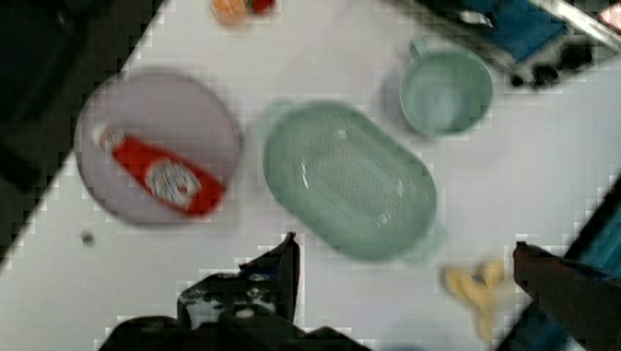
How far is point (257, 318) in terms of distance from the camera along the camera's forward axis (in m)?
0.099

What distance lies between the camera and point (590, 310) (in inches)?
5.00

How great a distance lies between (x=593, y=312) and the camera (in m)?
0.125

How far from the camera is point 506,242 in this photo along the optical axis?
67.7 cm

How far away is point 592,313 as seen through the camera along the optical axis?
0.126 meters

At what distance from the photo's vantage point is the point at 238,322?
0.097 meters

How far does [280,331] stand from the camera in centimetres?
9.4

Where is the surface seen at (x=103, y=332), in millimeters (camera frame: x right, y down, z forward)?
(-306, 232, 647)

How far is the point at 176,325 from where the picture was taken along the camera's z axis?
0.096m

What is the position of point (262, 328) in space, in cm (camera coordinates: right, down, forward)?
(-1.1, 3.3, 9.5)

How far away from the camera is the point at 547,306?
0.485 ft

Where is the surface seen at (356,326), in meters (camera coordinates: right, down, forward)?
(0.057, 0.227, 0.656)
